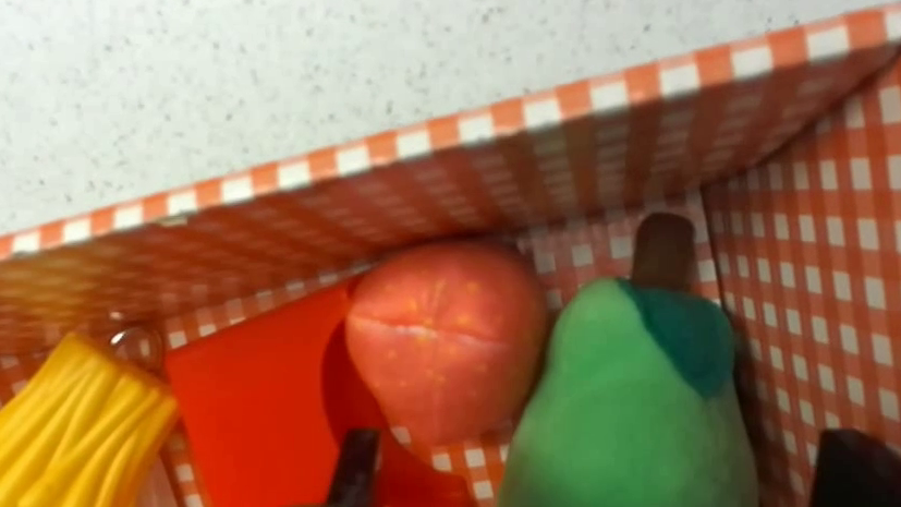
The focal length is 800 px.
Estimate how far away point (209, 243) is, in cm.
16.1
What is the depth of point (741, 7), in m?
0.20
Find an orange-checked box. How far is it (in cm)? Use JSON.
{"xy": [454, 130], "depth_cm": 12.5}
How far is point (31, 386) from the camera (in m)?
0.23
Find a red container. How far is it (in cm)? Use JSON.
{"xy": [258, 421], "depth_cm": 21.9}
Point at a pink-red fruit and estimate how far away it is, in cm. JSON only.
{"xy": [446, 338], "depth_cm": 18.7}
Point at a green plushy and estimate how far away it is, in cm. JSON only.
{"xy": [631, 475], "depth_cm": 17.6}
